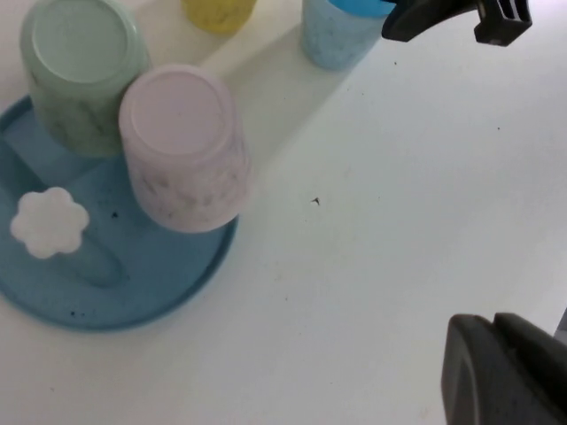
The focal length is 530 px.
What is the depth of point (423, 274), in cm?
41.2
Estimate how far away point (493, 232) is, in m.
0.43
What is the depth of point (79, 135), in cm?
29.5
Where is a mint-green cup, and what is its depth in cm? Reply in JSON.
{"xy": [83, 49], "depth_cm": 26.3}
